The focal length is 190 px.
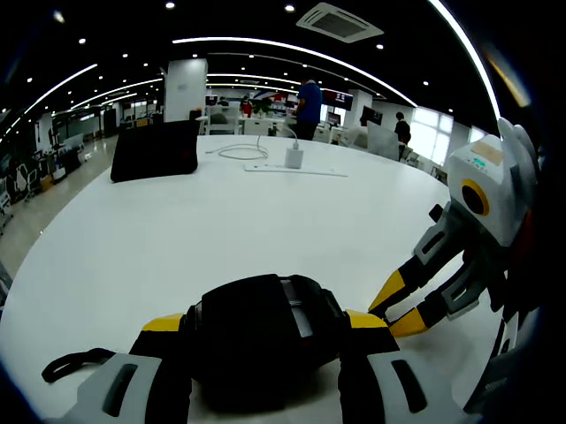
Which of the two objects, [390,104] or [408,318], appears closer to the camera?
[408,318]

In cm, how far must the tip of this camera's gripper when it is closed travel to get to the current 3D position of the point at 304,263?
9.5

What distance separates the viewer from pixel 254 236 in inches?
9.22

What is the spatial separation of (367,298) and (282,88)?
6472 mm

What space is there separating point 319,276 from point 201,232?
0.495 ft

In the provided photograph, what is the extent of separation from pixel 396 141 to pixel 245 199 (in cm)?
180.3

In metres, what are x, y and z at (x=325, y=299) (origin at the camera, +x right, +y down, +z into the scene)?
(0.025, 0.037, 0.085)

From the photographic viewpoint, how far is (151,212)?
9.73 inches

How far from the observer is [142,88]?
11.590 feet

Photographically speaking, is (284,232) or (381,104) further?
(381,104)

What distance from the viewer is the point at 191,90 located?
13.127 feet

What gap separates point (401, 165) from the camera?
1.075m

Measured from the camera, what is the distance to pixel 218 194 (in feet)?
1.038

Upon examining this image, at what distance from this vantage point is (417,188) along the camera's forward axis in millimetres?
627

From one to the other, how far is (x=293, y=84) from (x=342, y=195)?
637.8cm

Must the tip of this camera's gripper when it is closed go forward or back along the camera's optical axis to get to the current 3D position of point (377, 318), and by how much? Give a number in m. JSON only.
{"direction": "back", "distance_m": 0.032}

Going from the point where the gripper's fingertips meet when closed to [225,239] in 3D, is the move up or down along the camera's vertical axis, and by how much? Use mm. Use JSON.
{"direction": "up", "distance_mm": 40}

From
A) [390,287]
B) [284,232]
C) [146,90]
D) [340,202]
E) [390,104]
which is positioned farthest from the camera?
[390,104]

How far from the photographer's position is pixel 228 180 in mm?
373

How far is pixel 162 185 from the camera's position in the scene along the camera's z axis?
33.1 cm

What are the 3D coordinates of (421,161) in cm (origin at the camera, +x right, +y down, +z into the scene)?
(412.0, -177.6, 386.2)

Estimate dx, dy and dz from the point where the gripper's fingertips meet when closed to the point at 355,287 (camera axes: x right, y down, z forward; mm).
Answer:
(84, 9, 65)

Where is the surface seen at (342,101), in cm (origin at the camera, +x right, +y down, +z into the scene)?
(167.8, -302.0, 367.0)

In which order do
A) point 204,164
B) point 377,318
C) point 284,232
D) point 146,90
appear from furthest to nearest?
point 146,90 > point 204,164 > point 284,232 > point 377,318

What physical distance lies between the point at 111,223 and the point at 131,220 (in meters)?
0.038

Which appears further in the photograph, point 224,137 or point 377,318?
point 224,137

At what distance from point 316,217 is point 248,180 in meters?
0.174
